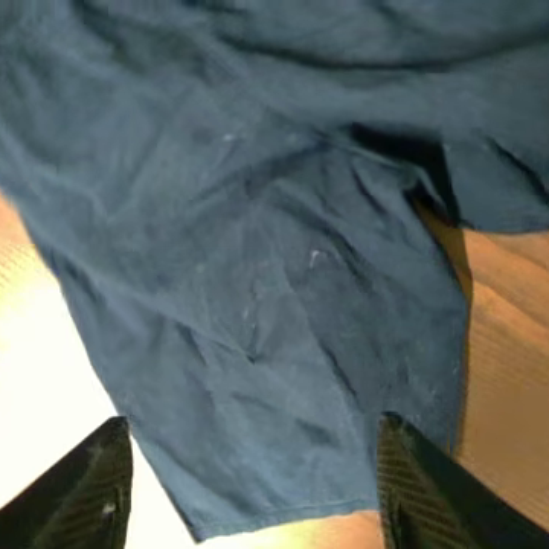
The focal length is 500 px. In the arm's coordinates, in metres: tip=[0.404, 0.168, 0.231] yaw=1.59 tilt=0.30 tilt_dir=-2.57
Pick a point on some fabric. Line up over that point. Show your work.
Fabric: pixel (212, 138)
Going straight down, the gripper lands at: (309, 263)
Offset right in the picture: about -0.065 m
Offset up in the picture: about 0.081 m
Picture right, in the arm's axes = (cos(yaw), sin(yaw)) = (cos(1.59), sin(1.59)) = (-0.019, 1.000)
Picture up, in the arm's axes = (-sin(yaw), cos(yaw)) = (-1.000, -0.019)
Move = offset right * picture right + offset up * picture up = -0.065 * (-0.019, 1.000) + 0.081 * (-1.000, -0.019) = (-0.080, -0.067) m
New position = tip + move = (0.404, 0.168) + (-0.080, -0.067) = (0.324, 0.101) m
Distance to move = sqrt((-0.080)^2 + (-0.067)^2) = 0.104 m
Lined up before the move (within 0.02 m)? 0.104 >= 0.02, so no
